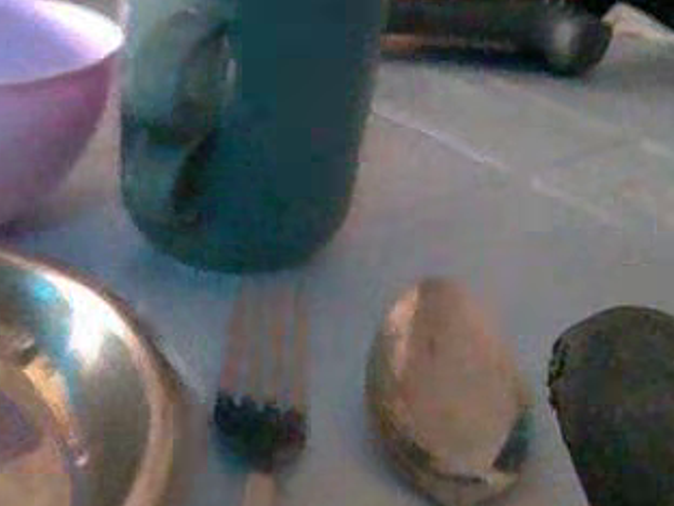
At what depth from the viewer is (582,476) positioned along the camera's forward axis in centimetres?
9.8

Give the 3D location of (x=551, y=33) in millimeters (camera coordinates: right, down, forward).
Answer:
(130, -135, 571)

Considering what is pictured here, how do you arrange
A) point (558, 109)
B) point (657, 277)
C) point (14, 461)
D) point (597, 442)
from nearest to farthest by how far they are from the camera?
point (597, 442), point (14, 461), point (657, 277), point (558, 109)

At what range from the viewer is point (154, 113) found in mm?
234

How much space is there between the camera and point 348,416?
0.212 meters

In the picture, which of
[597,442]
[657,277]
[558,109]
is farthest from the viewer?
[558,109]

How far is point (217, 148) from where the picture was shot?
0.237 meters

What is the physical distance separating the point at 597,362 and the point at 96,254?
197 millimetres

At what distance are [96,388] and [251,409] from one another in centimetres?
3.8

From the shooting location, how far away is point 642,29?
28.70 inches

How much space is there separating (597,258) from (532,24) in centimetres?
28.2

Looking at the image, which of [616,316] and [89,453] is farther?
[89,453]

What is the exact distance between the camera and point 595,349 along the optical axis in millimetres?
97

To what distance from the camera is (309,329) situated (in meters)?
0.248

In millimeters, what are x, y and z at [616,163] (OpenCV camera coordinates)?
(130, -42, 440)

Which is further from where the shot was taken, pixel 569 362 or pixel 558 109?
pixel 558 109

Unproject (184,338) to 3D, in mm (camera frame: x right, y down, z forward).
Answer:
(-40, 22, 229)

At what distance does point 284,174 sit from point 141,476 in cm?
12.2

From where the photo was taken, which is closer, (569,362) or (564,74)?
(569,362)

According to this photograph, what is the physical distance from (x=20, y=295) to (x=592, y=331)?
0.145 meters

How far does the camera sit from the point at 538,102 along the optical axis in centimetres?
51.7

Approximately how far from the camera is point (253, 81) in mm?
230

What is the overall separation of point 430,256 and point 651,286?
0.250 feet
